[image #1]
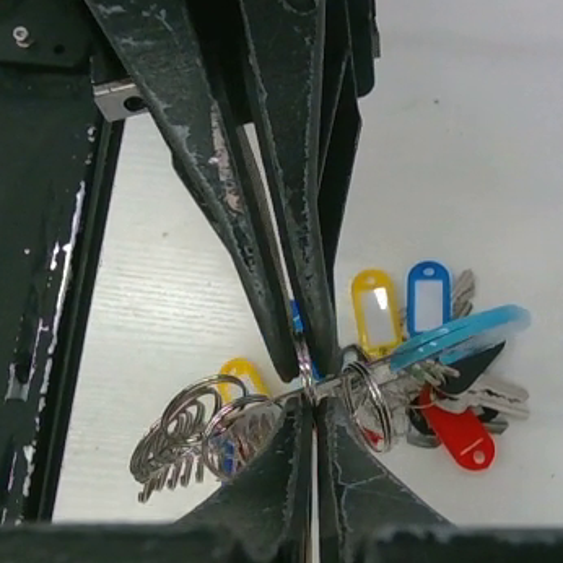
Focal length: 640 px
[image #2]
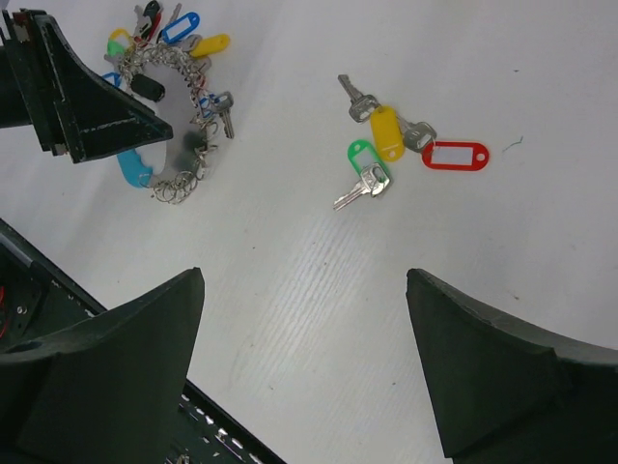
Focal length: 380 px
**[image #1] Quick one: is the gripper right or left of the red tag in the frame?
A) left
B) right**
A) left

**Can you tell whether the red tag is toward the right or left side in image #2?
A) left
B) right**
B) right

